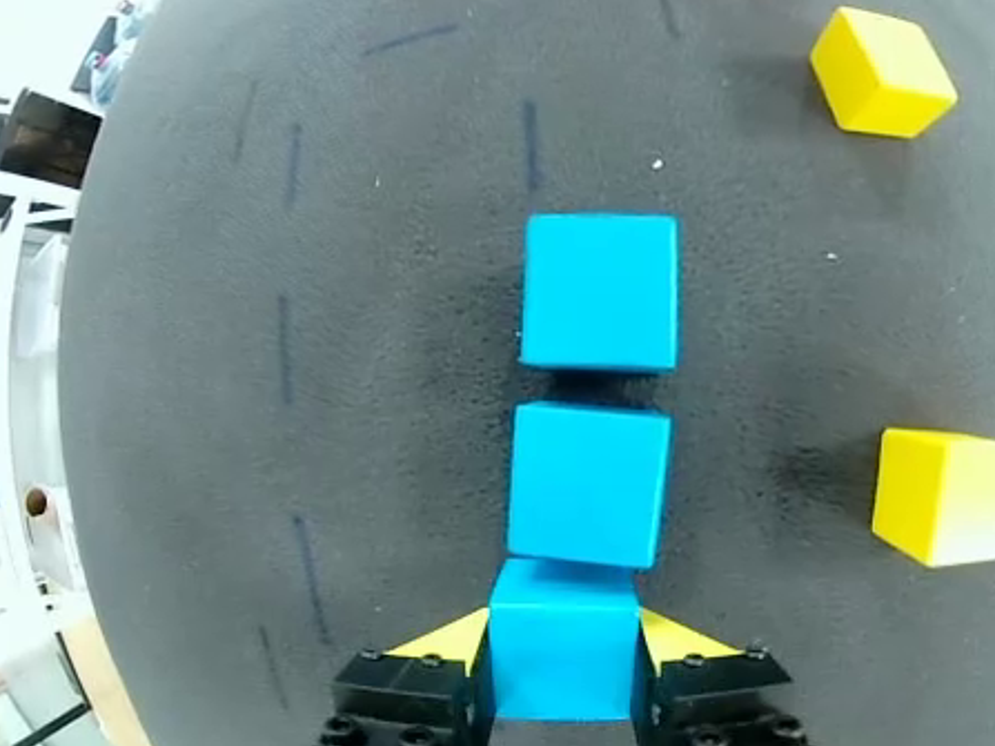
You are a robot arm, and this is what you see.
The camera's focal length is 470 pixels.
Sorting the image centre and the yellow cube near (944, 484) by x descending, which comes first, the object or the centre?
the object
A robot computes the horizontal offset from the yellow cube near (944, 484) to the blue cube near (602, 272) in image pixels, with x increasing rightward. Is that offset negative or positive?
negative
